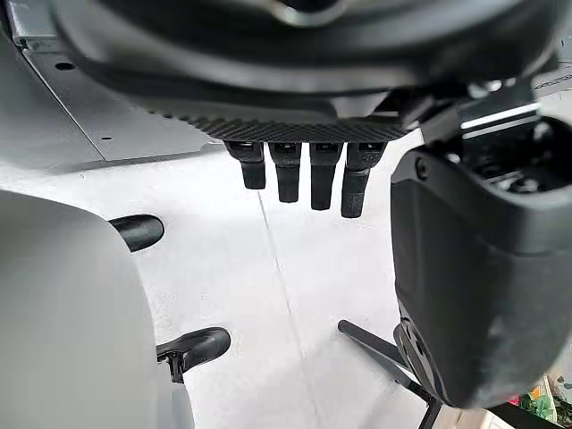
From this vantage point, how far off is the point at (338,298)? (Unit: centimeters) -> 67.8 cm
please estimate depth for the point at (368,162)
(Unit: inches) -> 5.1 in
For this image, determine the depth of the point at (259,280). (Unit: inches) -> 24.2 in
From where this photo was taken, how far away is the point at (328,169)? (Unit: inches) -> 5.5 in
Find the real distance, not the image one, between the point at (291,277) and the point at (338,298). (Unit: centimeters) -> 13.3 cm
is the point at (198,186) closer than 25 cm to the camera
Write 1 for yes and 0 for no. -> 0
